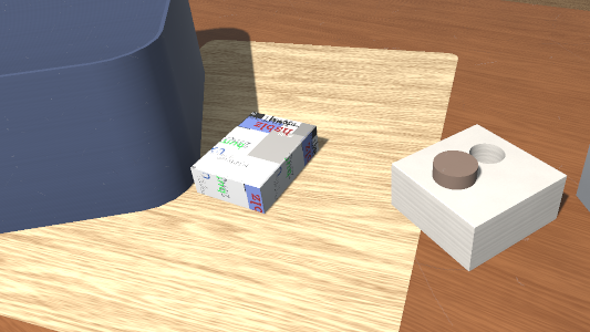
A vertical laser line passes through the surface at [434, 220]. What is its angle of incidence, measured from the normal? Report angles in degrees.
90 degrees

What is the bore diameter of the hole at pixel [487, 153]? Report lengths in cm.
2.2 cm

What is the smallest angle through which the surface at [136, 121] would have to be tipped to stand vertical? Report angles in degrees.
0 degrees

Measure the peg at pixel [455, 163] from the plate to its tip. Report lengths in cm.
1.0 cm

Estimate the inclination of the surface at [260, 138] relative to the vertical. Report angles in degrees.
90 degrees

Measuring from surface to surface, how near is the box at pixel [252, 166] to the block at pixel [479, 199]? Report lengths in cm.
7.6 cm

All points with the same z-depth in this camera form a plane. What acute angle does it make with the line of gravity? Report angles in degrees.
37 degrees

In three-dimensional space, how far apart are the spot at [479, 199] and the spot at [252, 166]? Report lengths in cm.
15.2 cm

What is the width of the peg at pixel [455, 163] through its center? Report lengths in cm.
2.6 cm

